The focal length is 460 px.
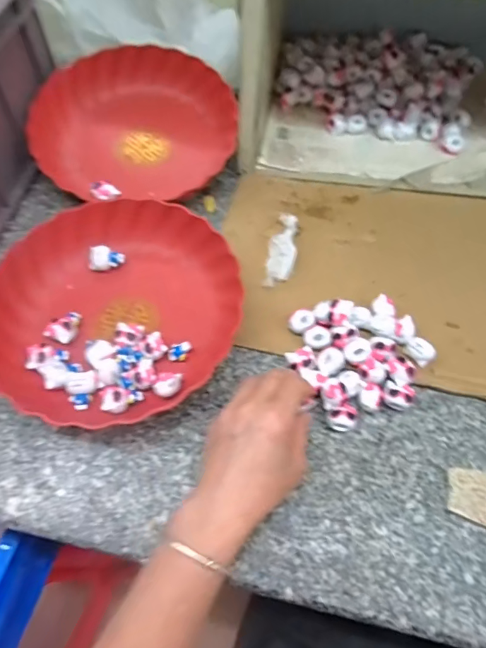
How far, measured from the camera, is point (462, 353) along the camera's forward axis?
17.66 inches

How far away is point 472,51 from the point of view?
2.251 ft

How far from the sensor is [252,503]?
319 mm

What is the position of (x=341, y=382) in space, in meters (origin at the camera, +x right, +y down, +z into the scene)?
(0.088, 0.052, 0.408)

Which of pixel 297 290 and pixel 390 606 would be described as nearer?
pixel 390 606

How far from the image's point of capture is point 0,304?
1.480ft

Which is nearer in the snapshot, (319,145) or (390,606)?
(390,606)

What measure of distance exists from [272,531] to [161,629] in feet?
0.39

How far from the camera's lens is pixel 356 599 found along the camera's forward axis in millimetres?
349

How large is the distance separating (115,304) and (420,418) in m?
0.32

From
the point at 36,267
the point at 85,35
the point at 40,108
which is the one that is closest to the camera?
the point at 36,267

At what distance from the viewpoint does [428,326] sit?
0.47 metres

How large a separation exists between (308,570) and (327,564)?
0.052 feet

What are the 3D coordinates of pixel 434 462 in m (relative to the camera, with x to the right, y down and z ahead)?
(0.168, 0.122, 0.400)

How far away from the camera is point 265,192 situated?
55.7cm

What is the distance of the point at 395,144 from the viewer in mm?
593

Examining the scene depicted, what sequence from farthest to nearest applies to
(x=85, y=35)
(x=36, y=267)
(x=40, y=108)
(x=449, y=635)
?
(x=85, y=35) → (x=40, y=108) → (x=36, y=267) → (x=449, y=635)

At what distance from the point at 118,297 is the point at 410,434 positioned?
0.32 meters

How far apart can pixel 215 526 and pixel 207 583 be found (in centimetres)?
3.5

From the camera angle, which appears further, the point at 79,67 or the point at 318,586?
the point at 79,67

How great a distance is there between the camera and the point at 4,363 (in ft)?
1.35

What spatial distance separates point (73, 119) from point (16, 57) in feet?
0.29

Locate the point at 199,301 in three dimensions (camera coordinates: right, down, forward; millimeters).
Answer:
(-44, -23, 467)
